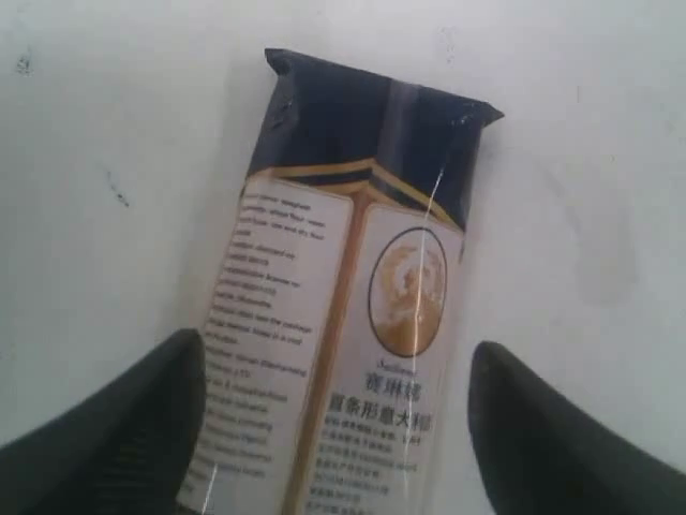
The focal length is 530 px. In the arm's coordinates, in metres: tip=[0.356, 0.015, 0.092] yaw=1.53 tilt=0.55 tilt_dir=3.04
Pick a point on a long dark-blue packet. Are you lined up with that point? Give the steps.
Long dark-blue packet: at (343, 291)
Going straight down, the gripper lands at: (329, 361)
Error right in the image ≈ 0.004 m
Error up in the image ≈ 0.024 m
Image right, in the arm's axes = (cos(yaw), sin(yaw)) = (cos(1.53), sin(1.53)) = (0.041, 0.999)
Image up, in the arm's axes = (-sin(yaw), cos(yaw)) = (-0.999, 0.041)
Move = error right * image right + error up * image up = 0.004 * (0.041, 0.999) + 0.024 * (-0.999, 0.041) = (-0.024, 0.005) m
Target = tip + move = (0.356, 0.015) + (-0.024, 0.005) = (0.332, 0.020) m
Distance to move = sqrt((-0.024)^2 + 0.005^2) = 0.025 m
Lined up (within 0.02 m)? 0.025 >= 0.02, so no
